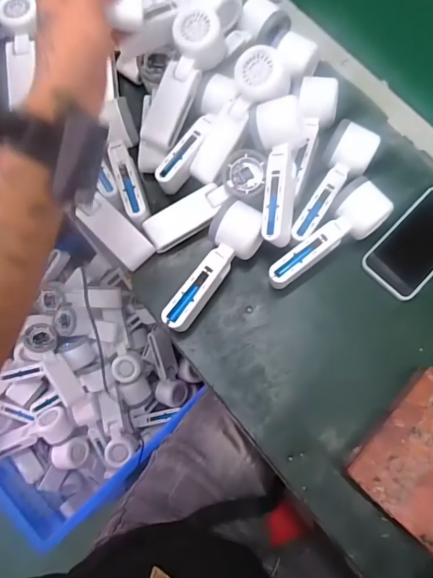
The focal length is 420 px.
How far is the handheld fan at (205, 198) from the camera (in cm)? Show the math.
Edge pixels: (151, 242), (266, 160)
Physical span ≈ 16.9 cm
Apparent span = √((266 − 151)² + (242 − 160)²) = 141 px
Distance = focal length × physical span / apparent span = 420 × 16.9 / 141 = 50.3 cm
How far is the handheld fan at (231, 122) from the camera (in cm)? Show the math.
Edge pixels: (282, 59), (190, 170)
Physical span ≈ 17.3 cm
Apparent span = √((282 − 190)² + (170 − 59)²) = 144 px
Distance = focal length × physical span / apparent span = 420 × 17.3 / 144 = 50.5 cm
